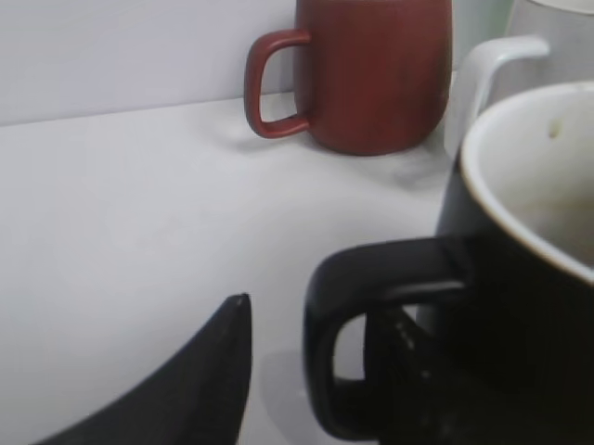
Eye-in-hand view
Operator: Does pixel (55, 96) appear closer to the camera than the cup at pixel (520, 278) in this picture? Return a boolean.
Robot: False
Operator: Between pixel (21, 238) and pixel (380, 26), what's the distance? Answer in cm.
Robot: 19.4 centimeters
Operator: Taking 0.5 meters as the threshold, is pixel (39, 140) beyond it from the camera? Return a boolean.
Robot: False
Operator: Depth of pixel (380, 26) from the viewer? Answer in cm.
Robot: 21.2 centimeters
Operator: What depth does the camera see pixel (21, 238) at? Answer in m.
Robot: 0.216 meters
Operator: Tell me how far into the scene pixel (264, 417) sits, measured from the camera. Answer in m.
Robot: 0.134 meters
